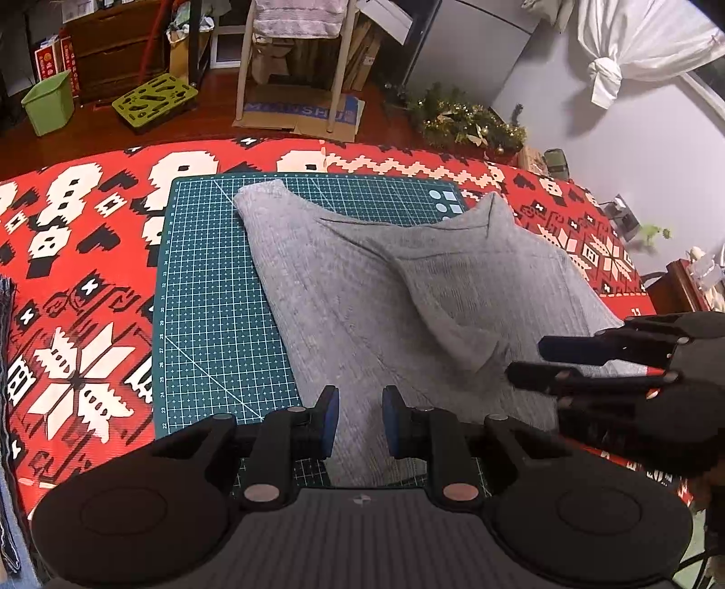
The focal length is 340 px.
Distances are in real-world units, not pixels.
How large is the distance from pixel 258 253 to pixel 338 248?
6.1 cm

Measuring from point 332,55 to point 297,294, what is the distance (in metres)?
1.427

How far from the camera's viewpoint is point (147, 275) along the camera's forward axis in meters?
0.220

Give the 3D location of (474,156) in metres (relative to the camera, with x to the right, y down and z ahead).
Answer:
(0.503, -0.714, 1.349)

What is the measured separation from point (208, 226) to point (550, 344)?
0.275 m

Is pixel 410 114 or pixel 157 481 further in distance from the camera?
pixel 410 114

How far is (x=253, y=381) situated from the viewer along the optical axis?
8.18 inches

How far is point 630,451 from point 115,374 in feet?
0.947

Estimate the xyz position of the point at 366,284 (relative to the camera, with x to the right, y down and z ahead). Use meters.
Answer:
(0.003, -0.022, 0.245)

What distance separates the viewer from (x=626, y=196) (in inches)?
38.01

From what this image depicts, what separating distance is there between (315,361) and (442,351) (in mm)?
91

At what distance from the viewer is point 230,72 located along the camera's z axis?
4.148 feet

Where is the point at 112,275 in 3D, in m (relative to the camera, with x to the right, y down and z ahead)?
(-0.196, -0.031, 0.210)

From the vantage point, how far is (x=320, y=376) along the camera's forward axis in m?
0.209

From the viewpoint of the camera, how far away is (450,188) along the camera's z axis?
356 mm

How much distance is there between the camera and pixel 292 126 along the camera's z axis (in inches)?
44.25

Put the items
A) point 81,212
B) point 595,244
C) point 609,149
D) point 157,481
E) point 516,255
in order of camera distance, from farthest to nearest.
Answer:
point 609,149 → point 595,244 → point 516,255 → point 81,212 → point 157,481

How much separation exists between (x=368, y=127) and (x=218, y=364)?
1.323 metres

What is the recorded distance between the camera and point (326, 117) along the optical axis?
3.886 ft

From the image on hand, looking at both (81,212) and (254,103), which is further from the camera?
(254,103)

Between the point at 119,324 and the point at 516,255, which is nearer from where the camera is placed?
the point at 119,324

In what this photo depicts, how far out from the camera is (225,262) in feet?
0.791

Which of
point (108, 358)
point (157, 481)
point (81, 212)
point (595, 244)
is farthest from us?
point (595, 244)
